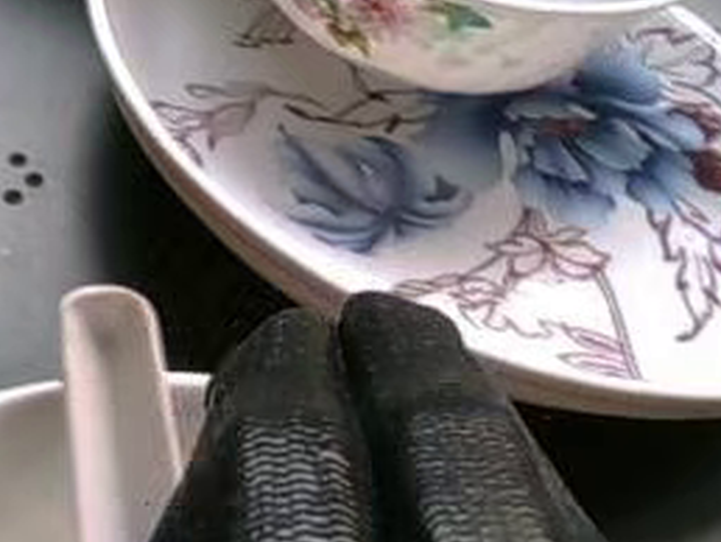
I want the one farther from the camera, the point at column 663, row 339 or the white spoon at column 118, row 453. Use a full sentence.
Checking the point at column 663, row 339 against the white spoon at column 118, row 453, the farther from the camera turns out to be the point at column 663, row 339.
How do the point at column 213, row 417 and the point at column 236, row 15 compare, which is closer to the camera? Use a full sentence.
Measured from the camera, the closer of the point at column 213, row 417 and the point at column 236, row 15 is the point at column 213, row 417.
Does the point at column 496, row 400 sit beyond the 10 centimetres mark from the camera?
No.
